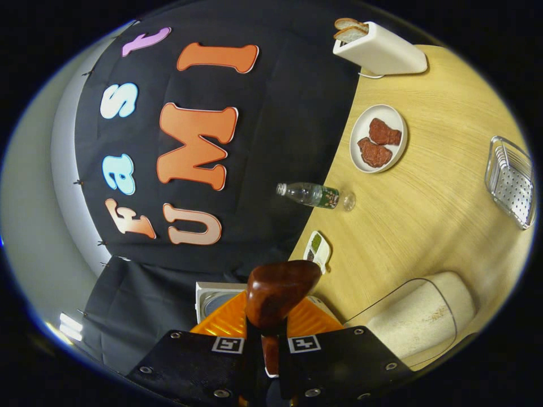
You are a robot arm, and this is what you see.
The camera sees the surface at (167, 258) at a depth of 87 cm.
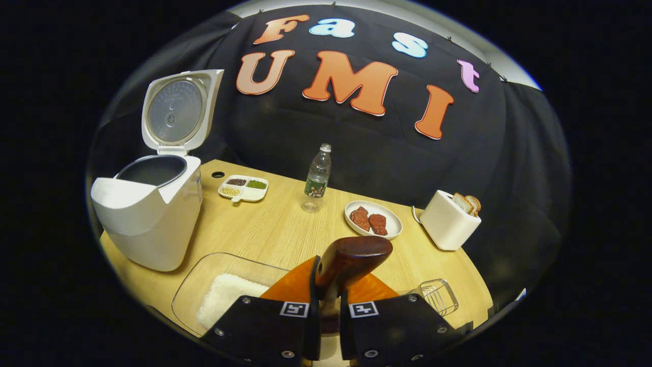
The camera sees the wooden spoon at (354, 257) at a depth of 7 cm.
